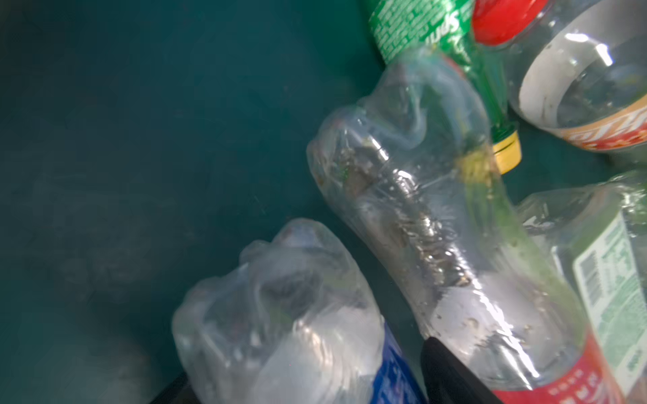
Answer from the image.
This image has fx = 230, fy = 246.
Does a band rising from the image's bottom edge touch the red label @ (x=580, y=382) before it touches the green Sprite bottle @ (x=405, y=23)?
Answer:
Yes
Turn this picture upside down. Is the green Sprite bottle @ (x=405, y=23) then on the right or left of the red label @ (x=580, y=382)?
Answer:
Right
Put a dot at the midpoint of the red label @ (x=580, y=382) and the green Sprite bottle @ (x=405, y=23): is the red label @ (x=580, y=382) to the dot's left or right?
Answer:
Right
